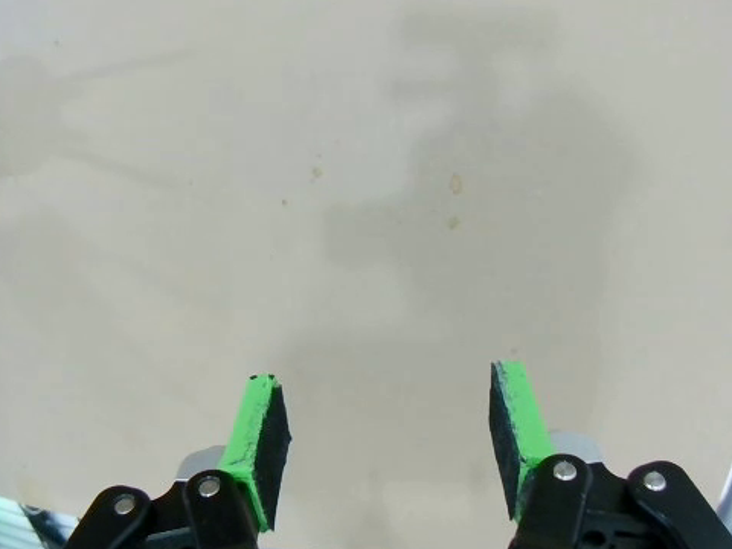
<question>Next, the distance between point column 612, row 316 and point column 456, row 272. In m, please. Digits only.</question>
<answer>0.103</answer>
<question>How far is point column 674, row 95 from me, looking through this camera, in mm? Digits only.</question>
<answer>271</answer>
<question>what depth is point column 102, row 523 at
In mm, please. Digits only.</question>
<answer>86</answer>
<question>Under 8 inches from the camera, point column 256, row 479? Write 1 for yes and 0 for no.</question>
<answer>1</answer>
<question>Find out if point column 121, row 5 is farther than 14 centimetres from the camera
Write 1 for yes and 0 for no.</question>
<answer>1</answer>
